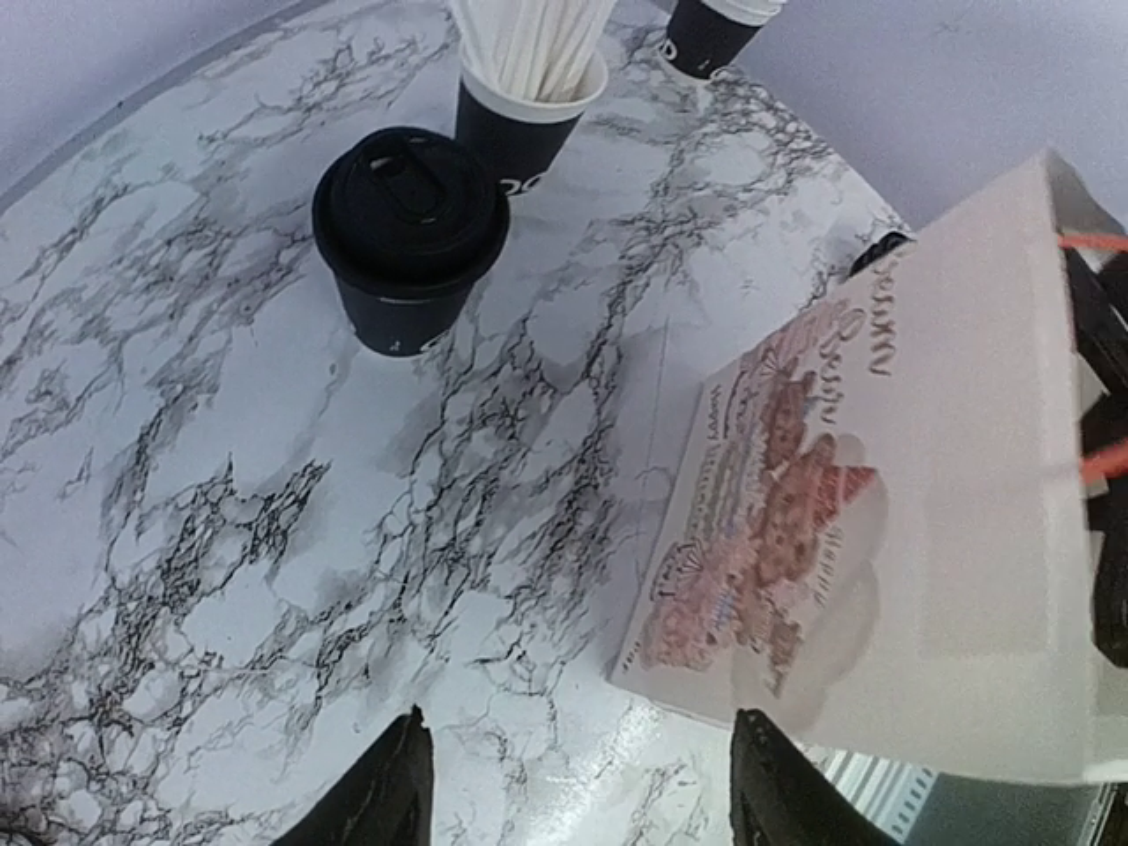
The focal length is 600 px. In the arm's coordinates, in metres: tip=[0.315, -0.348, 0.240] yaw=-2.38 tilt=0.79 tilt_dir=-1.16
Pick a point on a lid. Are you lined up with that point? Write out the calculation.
Lid: pixel (413, 198)
Going straight down, the gripper lands at: (445, 658)
Offset right in the picture ≈ -0.036 m
Offset up in the picture ≈ 0.190 m
Picture right, in the arm's axes = (cos(yaw), sin(yaw)) = (cos(-2.38), sin(-2.38)) = (-0.724, -0.690)
Picture up, in the arm's axes = (-sin(yaw), cos(yaw)) = (0.690, -0.724)
Move = offset right × picture right + offset up × picture up = -0.036 × (-0.724, -0.690) + 0.190 × (0.690, -0.724) = (0.157, -0.113) m
Goal = tip + move = (0.315, -0.348) + (0.157, -0.113) = (0.472, -0.461) m
Length of the move = √(0.157² + (-0.113)²) = 0.193 m
Lined up (within 0.02 m)? 0.193 ≥ 0.02, so no
